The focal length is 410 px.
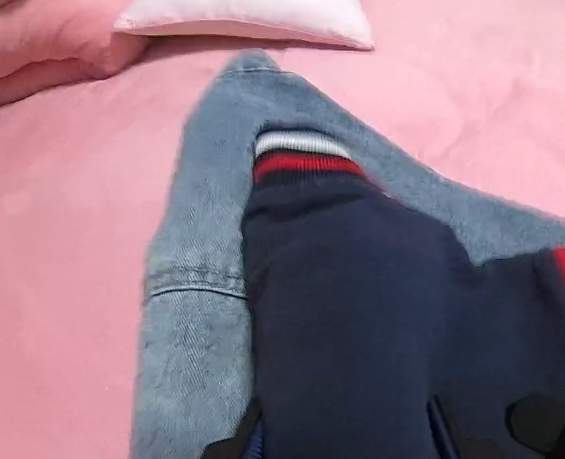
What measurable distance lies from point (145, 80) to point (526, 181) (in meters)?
0.63

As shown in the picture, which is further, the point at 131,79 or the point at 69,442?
the point at 131,79

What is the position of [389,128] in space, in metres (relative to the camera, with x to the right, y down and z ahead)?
(0.138, -0.139, 0.528)

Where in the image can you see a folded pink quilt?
(6, 0)

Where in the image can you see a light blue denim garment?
[191,285]

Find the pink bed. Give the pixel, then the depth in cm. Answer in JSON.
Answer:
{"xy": [532, 128], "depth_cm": 51.9}

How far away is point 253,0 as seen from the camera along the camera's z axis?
0.64 metres

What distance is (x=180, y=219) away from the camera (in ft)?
0.55

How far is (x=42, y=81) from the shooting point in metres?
0.74

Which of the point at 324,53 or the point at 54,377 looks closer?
the point at 54,377

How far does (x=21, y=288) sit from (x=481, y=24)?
0.95 m

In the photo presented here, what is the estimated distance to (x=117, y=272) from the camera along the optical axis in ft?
1.44

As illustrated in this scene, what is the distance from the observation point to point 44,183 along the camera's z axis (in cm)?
56.8

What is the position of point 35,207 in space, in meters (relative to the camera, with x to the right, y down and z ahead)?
(-0.380, -0.049, 0.543)

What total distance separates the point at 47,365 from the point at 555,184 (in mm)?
665

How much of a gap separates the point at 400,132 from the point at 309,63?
22.1 centimetres

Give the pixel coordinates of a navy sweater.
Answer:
(357,313)

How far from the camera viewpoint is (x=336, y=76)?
2.000 ft

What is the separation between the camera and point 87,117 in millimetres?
638

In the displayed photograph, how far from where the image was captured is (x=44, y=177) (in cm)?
57.6

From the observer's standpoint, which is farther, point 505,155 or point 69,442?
point 505,155
